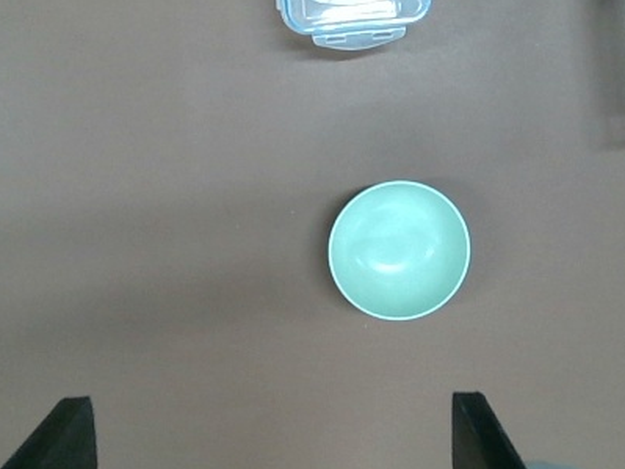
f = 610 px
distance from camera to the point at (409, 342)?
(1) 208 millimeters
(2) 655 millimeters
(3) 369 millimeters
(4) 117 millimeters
2
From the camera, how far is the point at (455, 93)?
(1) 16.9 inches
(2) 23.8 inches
2
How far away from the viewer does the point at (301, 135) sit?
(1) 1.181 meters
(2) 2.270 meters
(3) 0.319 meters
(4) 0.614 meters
4
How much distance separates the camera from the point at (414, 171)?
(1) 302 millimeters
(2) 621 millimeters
2
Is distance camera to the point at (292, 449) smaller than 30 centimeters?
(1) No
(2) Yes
1
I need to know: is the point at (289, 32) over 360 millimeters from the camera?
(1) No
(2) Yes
2
